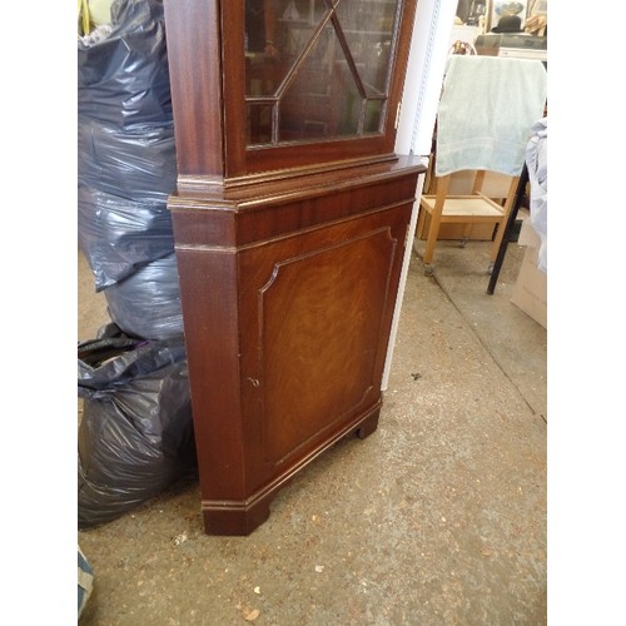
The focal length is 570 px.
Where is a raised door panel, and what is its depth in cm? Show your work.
Position in the image: (314, 336)
Edges: (257, 488), (359, 218)
Size in the image = √((359 - 257)² + (488 - 218)²) = 289 px
True size ≈ 65.2 cm
Distance = focal length · true size / size in the image = 570 · 65.2 / 289 = 128.6 cm
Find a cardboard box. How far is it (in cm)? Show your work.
Position in the image: (531, 279)
Edges: (526, 220), (535, 321)
Size in the image = √((535 - 526)² + (321 - 220)²) = 101 px
True size ≈ 42.6 cm
Distance = focal length · true size / size in the image = 570 · 42.6 / 101 = 240.4 cm
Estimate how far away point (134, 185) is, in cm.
127.9
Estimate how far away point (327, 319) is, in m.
1.281
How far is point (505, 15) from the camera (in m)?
3.101
